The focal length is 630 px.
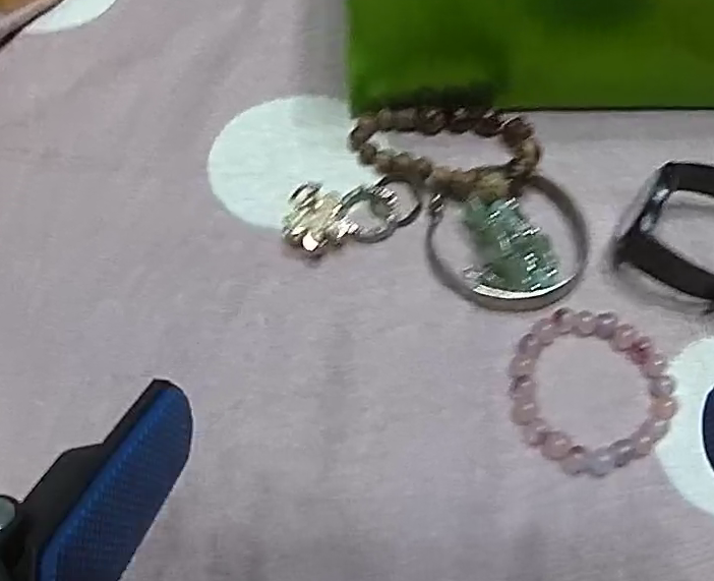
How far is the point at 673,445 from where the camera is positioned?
180 millimetres

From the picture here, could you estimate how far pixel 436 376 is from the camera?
196 mm

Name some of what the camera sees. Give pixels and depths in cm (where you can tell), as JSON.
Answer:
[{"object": "metal bangle", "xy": [508, 242]}, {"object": "brown bead bracelet", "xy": [447, 151]}, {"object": "open green box", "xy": [609, 49], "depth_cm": 22.3}, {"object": "small gold trinket", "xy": [324, 219], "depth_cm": 21.3}, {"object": "pale pink bead bracelet", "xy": [594, 405]}, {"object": "pink tablecloth", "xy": [60, 191], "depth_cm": 23.5}]

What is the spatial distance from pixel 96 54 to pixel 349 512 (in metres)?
0.242

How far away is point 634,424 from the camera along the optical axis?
0.603 ft

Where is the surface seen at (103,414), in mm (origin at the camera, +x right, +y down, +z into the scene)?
(-83, 42, 190)

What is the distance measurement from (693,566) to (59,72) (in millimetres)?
333

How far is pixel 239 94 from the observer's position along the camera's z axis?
10.28 inches

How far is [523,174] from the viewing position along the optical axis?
0.224 meters

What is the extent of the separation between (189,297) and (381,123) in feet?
0.339

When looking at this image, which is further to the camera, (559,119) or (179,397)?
(559,119)

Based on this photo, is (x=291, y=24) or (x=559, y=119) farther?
(x=291, y=24)

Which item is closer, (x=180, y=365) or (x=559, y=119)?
(x=180, y=365)

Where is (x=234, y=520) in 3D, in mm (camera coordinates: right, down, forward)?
(-37, 68, 174)

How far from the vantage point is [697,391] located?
7.41 inches

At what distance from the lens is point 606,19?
208 mm

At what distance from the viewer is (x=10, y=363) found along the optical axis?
0.648ft

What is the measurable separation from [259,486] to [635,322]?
0.136m
